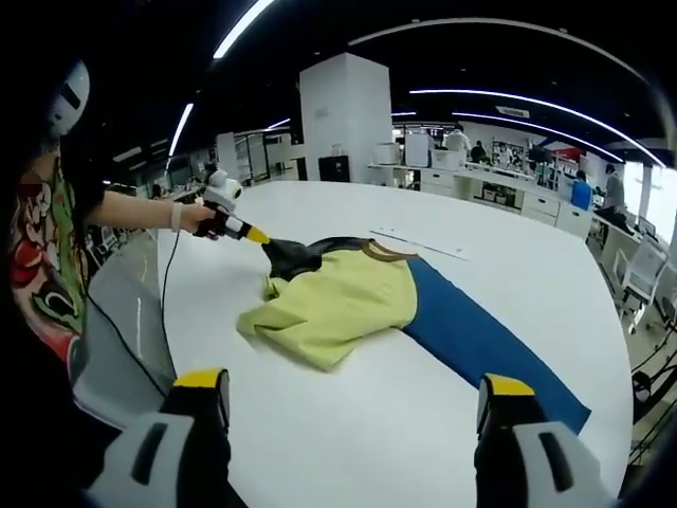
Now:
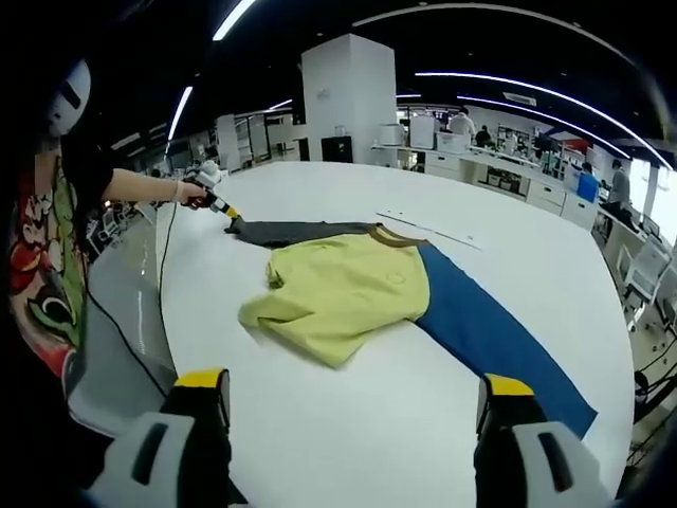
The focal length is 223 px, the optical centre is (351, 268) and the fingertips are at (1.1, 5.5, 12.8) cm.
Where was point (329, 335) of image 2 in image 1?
[321, 341]
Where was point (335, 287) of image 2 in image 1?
[328, 298]
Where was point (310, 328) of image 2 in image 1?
[303, 335]
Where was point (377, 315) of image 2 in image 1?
[366, 323]
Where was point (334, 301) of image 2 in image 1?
[326, 310]
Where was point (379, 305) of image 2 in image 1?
[368, 314]
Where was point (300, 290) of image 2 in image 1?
[295, 301]
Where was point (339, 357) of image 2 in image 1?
[330, 361]
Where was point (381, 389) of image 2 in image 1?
[370, 391]
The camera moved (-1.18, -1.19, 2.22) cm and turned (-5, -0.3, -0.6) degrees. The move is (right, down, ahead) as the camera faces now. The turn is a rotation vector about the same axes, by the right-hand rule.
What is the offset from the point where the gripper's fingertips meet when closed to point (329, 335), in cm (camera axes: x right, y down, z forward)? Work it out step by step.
Same point in image 1: (321, 341)
Lens distortion: small
With the camera's turn undone = (321, 341) rotated by (5, 0.3, 0.6) degrees = (322, 320)
Disparity in y = 320 − 335 = -15 px
Pixels from centre = 320 − 268 = 52 px
Depth = (focal length × move down − pixels from centre × move ahead) ÷ disparity = (223 × (-1.19) − 52 × 2.22) ÷ (-15) = (-265.37 − 115.44) ÷ (-15) = -380.81 ÷ (-15) = 25.4 cm
Right of the camera ≈ -2.6 cm
Down from the camera ≈ 7.8 cm
Offset = (right, down, depth) − fingertips = (-2.6, 7.8, 25.4) − (1.1, 5.5, 12.8) = (-3.7, 2.3, 12.6) cm
Between the fingers? no
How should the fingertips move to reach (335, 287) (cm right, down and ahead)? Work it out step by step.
Same point in image 1: (328, 298)
Lens distortion: small
With the camera's turn undone = (328, 298) rotated by (5, 0.3, 0.6) degrees = (329, 278)
Disparity in y = 278 − 287 = -9 px, too small to triangulate
Estimated depth ≈ 34.4 cm
Right of the camera = (x − centre x) × depth ÷ focal length = (335 − 351) × 34.4 ÷ 223 = -2.5 cm
Down from the camera = (y − centre y) × depth ÷ focal length = (287 − 268) × 34.4 ÷ 223 = 2.9 cm
Offset = (right, down, depth) − fingertips = (-2.5, 2.9, 34.4) − (1.1, 5.5, 12.8) = (-3.6, -2.6, 21.6) cm
Between the fingers? no
